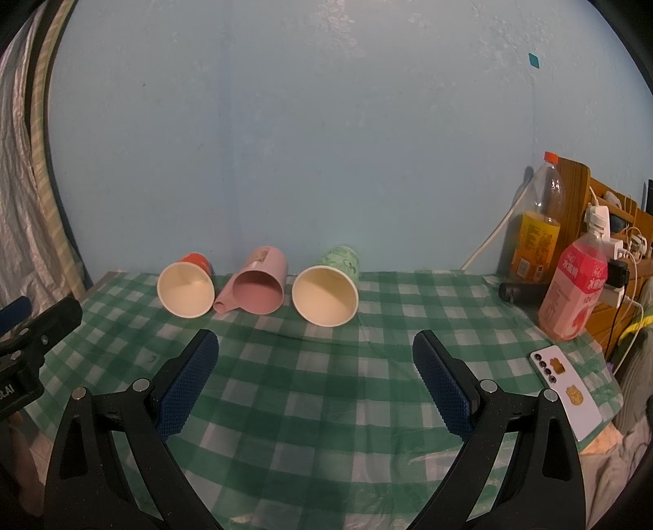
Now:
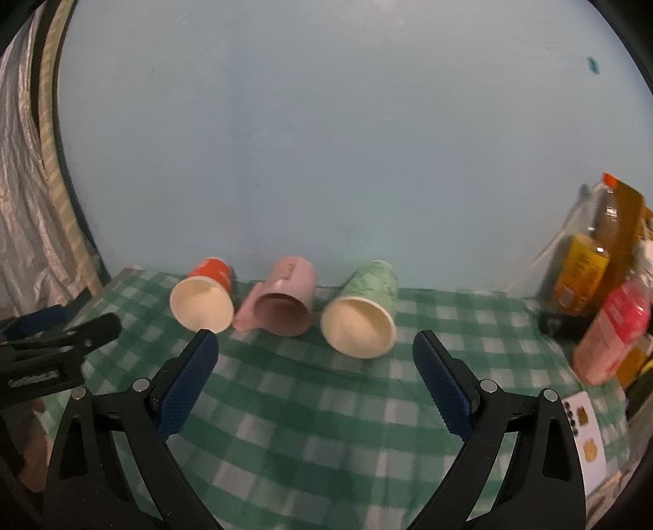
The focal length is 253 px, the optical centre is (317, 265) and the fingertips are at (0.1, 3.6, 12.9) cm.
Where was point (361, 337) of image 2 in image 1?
[330, 310]
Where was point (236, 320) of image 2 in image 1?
[216, 303]
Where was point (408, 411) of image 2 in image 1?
[380, 366]
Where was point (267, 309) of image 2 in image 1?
[245, 292]
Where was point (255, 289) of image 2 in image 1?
[232, 278]
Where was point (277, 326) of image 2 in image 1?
[254, 306]
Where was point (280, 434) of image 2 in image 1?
[262, 394]
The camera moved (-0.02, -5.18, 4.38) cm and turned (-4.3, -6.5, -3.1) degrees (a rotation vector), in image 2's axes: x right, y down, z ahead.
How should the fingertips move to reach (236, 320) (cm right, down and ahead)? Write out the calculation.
Match in image 1: (216, 303)
Lens distortion: small
With the camera's turn undone = (216, 303) rotated by (4.3, 6.5, 3.1) degrees = (247, 278)
Shift in y = 278 - 320 = -42 px
Pixels from centre = 278 - 265 = 13 px
Depth = (focal length · move down - pixels from centre · move ahead) / shift = (253 · (-5.18) - 13 · 4.38) / (-42) = (-1310.54 - 56.94) / (-42) = -1367.48 / (-42) = 32.6 cm
Right of the camera ≈ -11.1 cm
Down from the camera ≈ 7.5 cm
Offset = (right, down, depth) - fingertips = (-11.1, 7.5, 32.6) - (0.1, 3.6, 12.9) = (-11.2, 3.9, 19.7) cm
If I closed now, would that point be between the fingertips? no
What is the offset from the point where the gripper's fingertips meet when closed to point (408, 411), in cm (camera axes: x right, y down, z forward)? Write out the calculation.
Match in image 1: (380, 366)
Lens distortion: too large to triangulate
Depth by eye ≈ 21.8 cm
Right of the camera ≈ 9.4 cm
Down from the camera ≈ 15.1 cm
Offset = (right, down, depth) - fingertips = (9.4, 15.1, 21.8) - (0.1, 3.6, 12.9) = (9.3, 11.5, 8.9) cm
If I closed now, would that point be between the fingertips? no
